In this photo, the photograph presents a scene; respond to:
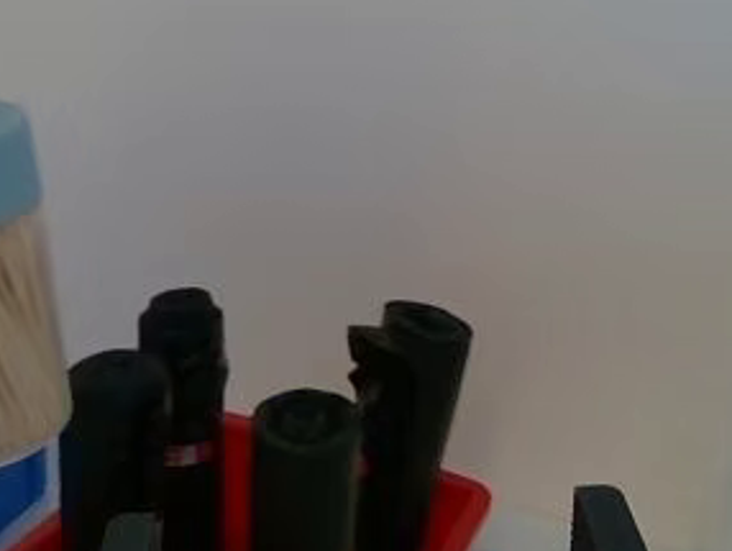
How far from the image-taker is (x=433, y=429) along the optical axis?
0.46m

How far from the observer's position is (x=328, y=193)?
0.60 m

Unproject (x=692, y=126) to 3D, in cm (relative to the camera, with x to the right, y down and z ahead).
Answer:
(16.6, -7.6, 51.3)

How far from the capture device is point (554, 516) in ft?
2.01

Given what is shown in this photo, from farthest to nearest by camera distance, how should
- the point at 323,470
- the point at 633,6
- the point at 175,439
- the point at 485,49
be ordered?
the point at 485,49
the point at 633,6
the point at 175,439
the point at 323,470

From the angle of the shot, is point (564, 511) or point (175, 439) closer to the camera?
point (175, 439)

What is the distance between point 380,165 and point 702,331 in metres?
0.20

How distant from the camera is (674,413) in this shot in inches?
22.19

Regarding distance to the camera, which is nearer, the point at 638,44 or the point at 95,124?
the point at 638,44

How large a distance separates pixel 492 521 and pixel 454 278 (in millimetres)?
148

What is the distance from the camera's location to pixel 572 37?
1.712 feet

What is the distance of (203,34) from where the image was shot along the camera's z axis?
0.60m

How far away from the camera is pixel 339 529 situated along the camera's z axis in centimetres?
37.6

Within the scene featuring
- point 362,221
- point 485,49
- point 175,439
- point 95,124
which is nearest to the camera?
point 175,439

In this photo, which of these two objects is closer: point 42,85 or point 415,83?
point 415,83

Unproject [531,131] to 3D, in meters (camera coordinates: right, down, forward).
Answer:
(0.089, -0.078, 0.545)

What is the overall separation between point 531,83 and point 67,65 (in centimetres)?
30.5

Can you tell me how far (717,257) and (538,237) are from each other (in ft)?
0.31

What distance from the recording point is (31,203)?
23.0 centimetres

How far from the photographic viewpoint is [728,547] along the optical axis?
46.8cm

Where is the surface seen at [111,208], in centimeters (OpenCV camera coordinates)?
(-17.0, -4.5, 66.9)

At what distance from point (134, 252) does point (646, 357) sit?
13.16 inches
